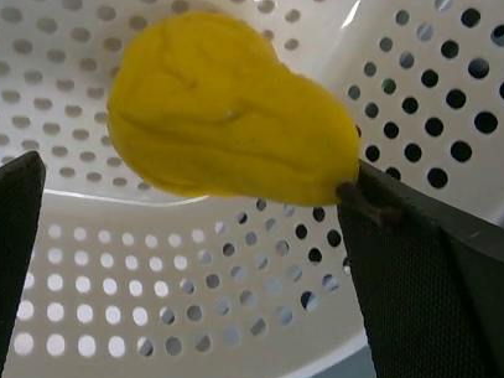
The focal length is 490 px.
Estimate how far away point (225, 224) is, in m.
0.225
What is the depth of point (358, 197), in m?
0.126
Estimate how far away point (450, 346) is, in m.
0.085
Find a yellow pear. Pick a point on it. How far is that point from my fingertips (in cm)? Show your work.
Where the fingertips would meet: pixel (184, 195), depth ≈ 14.9 cm
Yellow pear: pixel (221, 125), depth ≈ 13.4 cm
Ahead = object depth − fingertip depth = 13.4 − 14.9 = -1.5 cm
Right of the fingertips ≈ 1.0 cm
Down from the fingertips ≈ -2.1 cm
Distance = √(ahead² + right² + down²) = √((-1.5)² + 1.0² + (-2.1)²) = 2.8 cm
